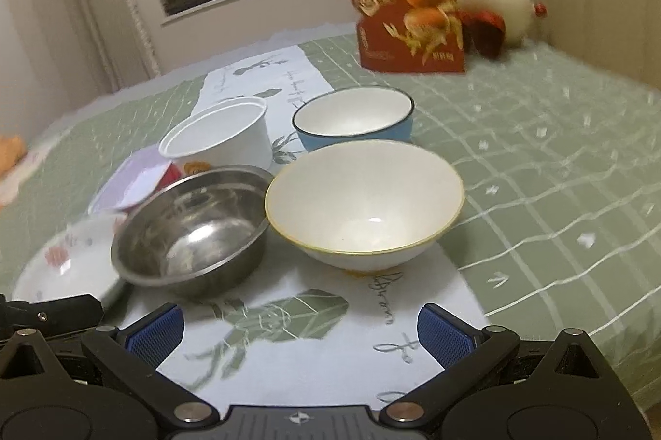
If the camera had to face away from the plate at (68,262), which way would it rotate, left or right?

right

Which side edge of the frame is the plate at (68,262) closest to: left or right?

left

